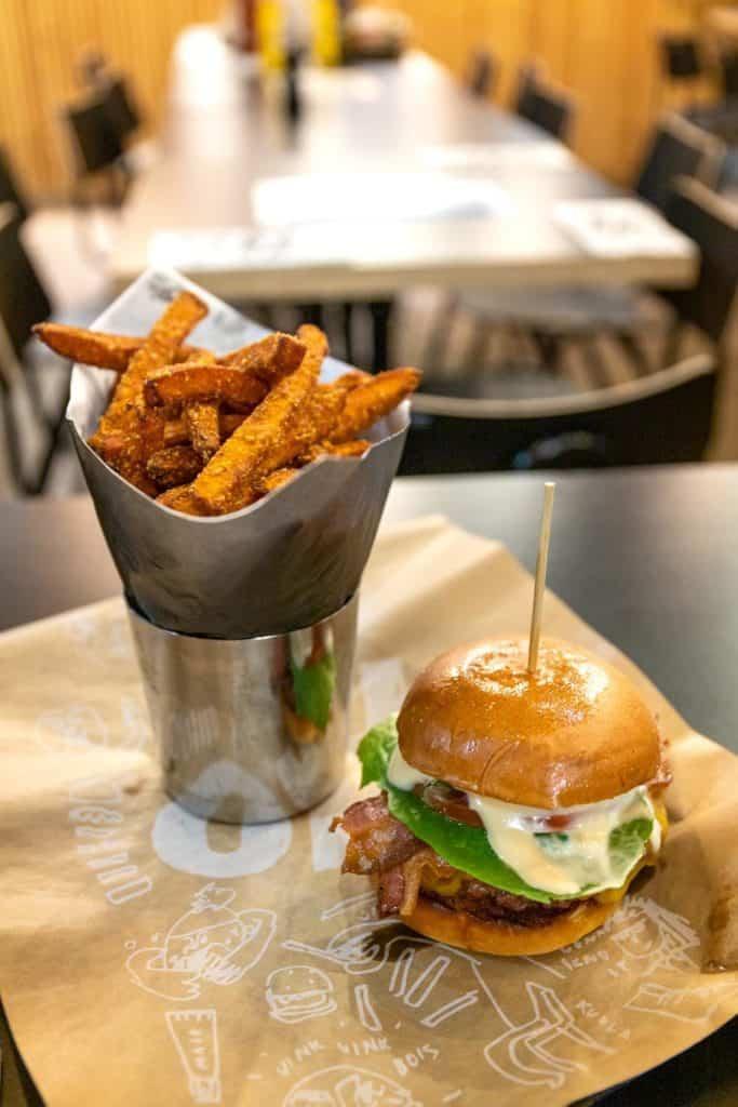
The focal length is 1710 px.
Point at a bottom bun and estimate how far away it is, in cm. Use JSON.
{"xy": [504, 931], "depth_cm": 58.4}
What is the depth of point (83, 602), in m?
0.77
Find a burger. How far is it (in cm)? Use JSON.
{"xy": [508, 798], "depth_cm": 58.2}
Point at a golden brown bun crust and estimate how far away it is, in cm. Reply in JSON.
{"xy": [527, 725], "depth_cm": 58.7}
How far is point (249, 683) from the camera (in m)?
0.62
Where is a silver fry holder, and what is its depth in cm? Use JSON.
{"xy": [235, 589], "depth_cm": 58.5}
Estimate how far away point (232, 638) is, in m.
0.61
